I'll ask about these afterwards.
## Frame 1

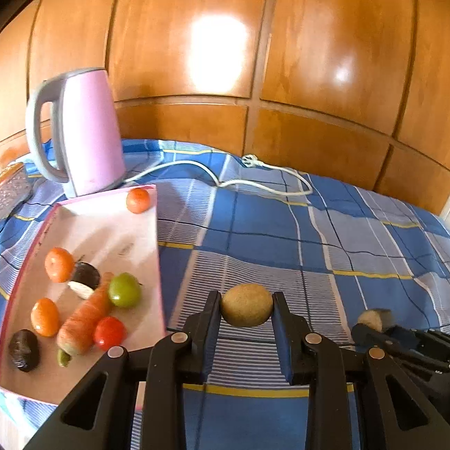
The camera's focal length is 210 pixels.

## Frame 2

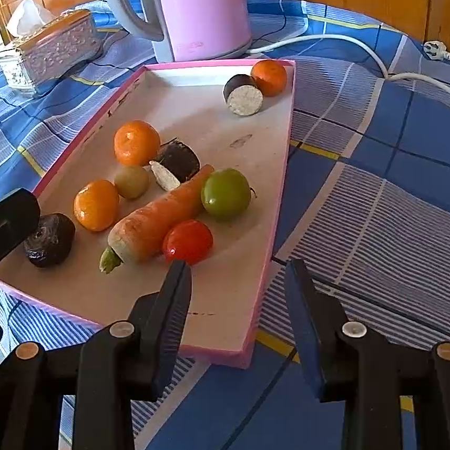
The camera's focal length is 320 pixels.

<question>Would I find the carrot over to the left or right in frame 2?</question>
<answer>Left.</answer>
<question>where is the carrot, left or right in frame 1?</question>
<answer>Left.</answer>
